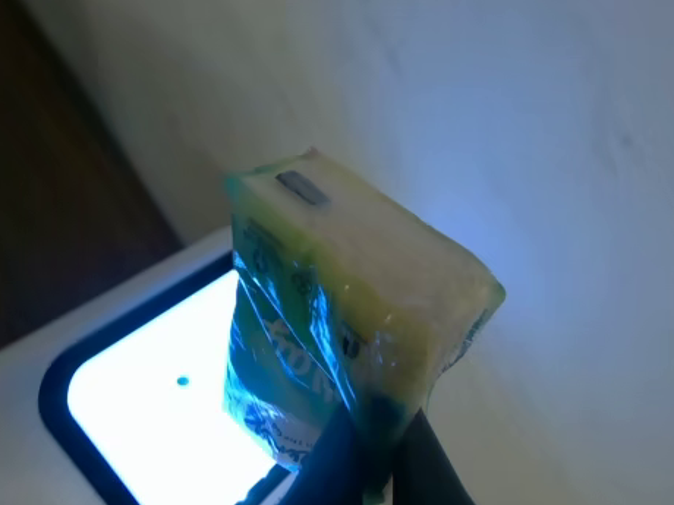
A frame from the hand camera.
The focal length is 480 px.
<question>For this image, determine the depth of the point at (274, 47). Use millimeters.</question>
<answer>199 millimeters from the camera.</answer>
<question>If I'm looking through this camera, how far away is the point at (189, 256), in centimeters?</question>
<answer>About 16.4 centimeters from the camera.</answer>
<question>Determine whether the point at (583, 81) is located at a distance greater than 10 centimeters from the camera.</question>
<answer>Yes</answer>
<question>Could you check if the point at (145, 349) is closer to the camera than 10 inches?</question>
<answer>Yes</answer>
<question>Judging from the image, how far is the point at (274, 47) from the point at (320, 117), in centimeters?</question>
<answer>Straight line: 3.4 centimeters.</answer>
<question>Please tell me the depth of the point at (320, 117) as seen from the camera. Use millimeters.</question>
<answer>The depth is 203 millimeters.</answer>
